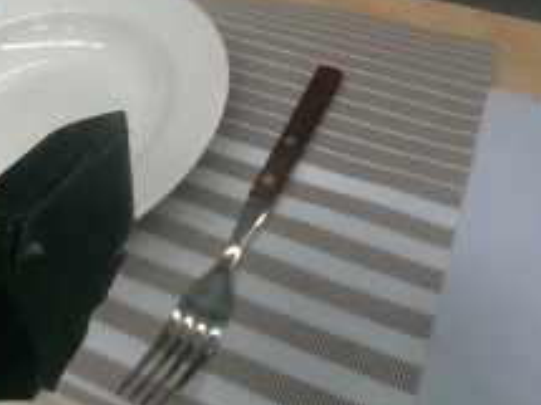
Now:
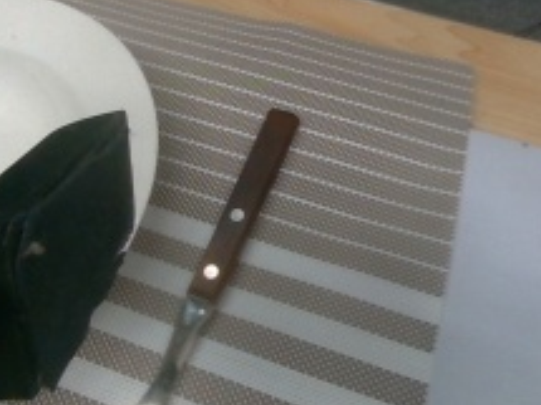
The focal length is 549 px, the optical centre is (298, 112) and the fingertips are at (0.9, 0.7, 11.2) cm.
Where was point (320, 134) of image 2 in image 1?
[360, 87]
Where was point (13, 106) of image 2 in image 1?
[118, 60]
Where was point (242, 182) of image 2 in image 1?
[294, 120]
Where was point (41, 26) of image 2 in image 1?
out of view
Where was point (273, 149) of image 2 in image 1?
[320, 96]
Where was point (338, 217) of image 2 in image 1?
[372, 148]
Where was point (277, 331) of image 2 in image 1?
[321, 228]
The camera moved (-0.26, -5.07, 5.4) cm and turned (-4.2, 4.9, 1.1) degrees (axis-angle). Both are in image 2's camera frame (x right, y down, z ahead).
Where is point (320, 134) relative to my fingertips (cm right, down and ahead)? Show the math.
Same point in image 1: (360, 87)
Lens distortion: small
With the camera's turn undone = (360, 87) rotated by (4.2, -4.9, -1.1) degrees = (312, 46)
Parallax in y = 46 − 134 = -88 px
Pixels from centre = 46 − 112 = -66 px
Depth = (focal length × move down − pixels from centre × move ahead) / parallax = (549 × (-5.07) − (-66) × 5.4) / (-88) = (-2783.43 − (-356.4)) / (-88) = -2427.03 / (-88) = 27.6 cm
Right of the camera = (x − centre x) × depth / focal length = (320 − 298) × 27.6 / 549 = 1.1 cm
Down from the camera = (y − centre y) × depth / focal length = (134 − 112) × 27.6 / 549 = 1.1 cm
From the fingertips = (right, down, depth) − fingertips = (1.1, 1.1, 27.6) − (0.9, 0.7, 11.2) = (0.2, 0.4, 16.4) cm
Between the fingers? no
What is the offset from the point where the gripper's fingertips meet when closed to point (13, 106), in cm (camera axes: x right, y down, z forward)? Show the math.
Same point in image 1: (118, 60)
Lens distortion: small
With the camera's turn undone = (118, 60) rotated by (4.2, -4.9, -1.1) degrees = (61, 21)
Parallax in y = 21 − 106 = -85 px
Pixels from centre = 21 − 112 = -91 px
Depth = (focal length × move down − pixels from centre × move ahead) / parallax = (549 × (-5.07) − (-91) × 5.4) / (-85) = (-2783.43 − (-491.4)) / (-85) = -2292.03 / (-85) = 27.0 cm
Right of the camera = (x − centre x) × depth / focal length = (13 − 298) × 27.0 / 549 = -14.0 cm
Down from the camera = (y − centre y) × depth / focal length = (106 − 112) × 27.0 / 549 = -0.3 cm
From the fingertips = (right, down, depth) − fingertips = (-14.0, -0.3, 27.0) − (0.9, 0.7, 11.2) = (-14.9, -1.0, 15.8) cm
Between the fingers? no
